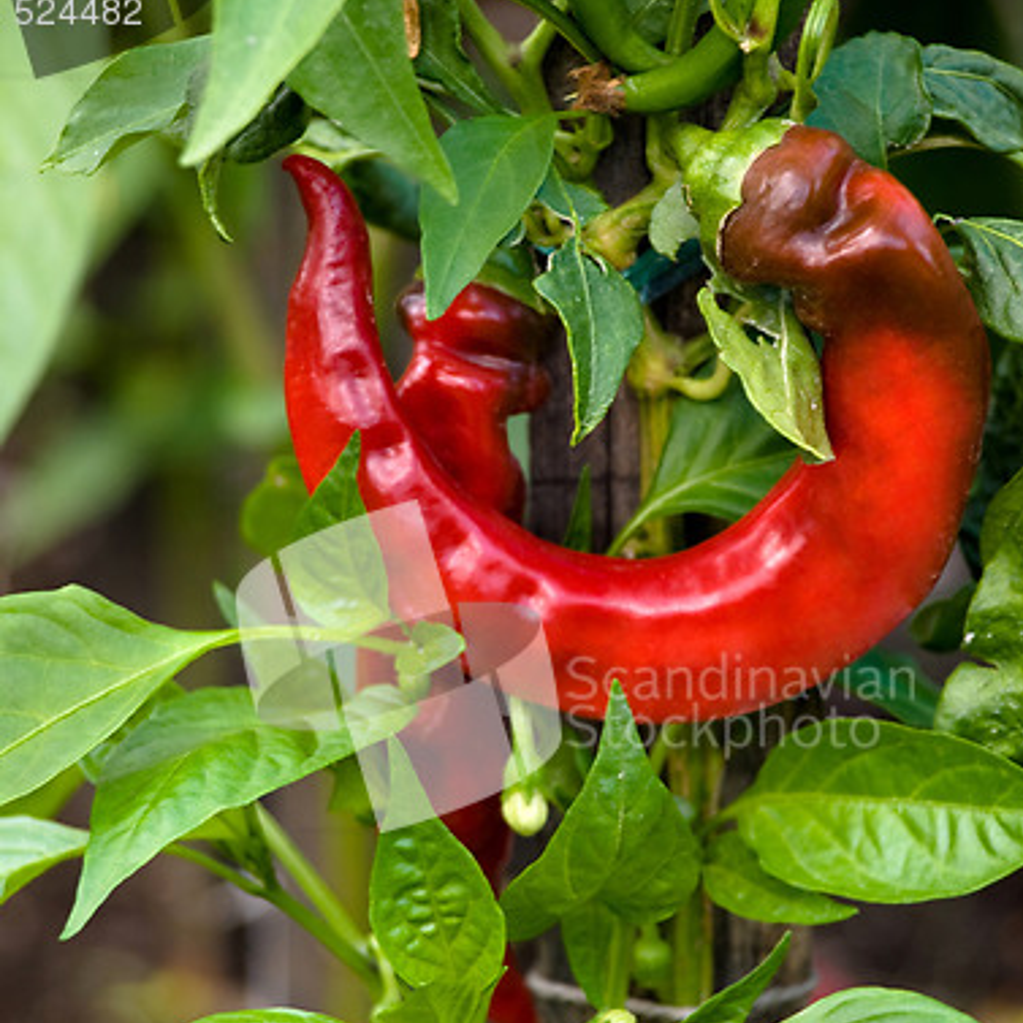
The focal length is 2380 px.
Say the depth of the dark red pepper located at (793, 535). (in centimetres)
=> I'd estimate 34.0 centimetres.
